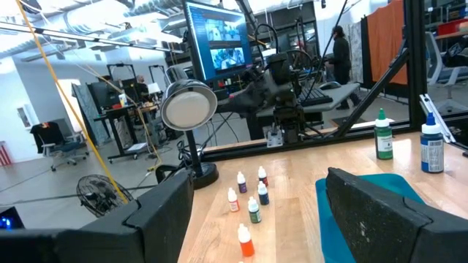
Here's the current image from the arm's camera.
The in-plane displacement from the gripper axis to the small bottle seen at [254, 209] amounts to 21 millimeters right and 217 millimeters down.
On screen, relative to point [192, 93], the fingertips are lower.
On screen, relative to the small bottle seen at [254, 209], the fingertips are higher.
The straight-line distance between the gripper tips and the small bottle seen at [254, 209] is 337 millimeters.
